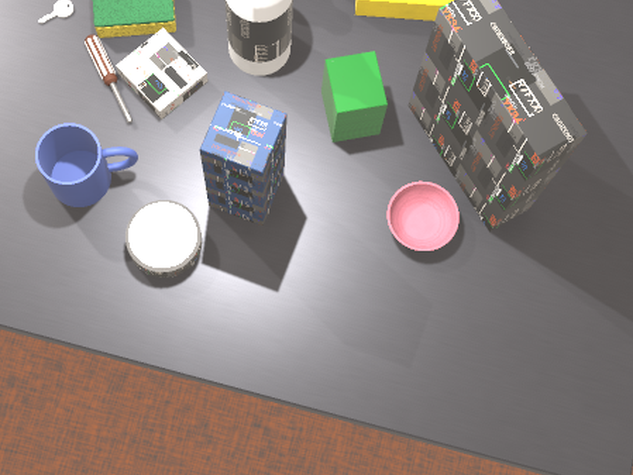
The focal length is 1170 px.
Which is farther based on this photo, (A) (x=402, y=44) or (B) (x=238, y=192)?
(A) (x=402, y=44)

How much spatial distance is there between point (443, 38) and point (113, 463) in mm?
1278

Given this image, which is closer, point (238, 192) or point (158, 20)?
point (238, 192)

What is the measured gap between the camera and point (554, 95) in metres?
1.136

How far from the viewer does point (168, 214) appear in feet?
4.362

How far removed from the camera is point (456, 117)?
1.276m

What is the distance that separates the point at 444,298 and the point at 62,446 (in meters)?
1.085

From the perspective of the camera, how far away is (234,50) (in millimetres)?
1374

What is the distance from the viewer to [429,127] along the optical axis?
1381mm

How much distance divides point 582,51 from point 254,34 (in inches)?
16.78

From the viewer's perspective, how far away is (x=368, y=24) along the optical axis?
1.439 metres

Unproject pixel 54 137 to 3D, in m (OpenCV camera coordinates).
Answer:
(-0.294, -0.112, 1.313)

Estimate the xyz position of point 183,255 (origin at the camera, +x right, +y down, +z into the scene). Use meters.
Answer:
(-0.149, 0.020, 1.318)

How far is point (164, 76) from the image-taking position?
137.9 centimetres

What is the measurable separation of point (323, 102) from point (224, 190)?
0.655 ft

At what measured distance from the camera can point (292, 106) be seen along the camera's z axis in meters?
1.407
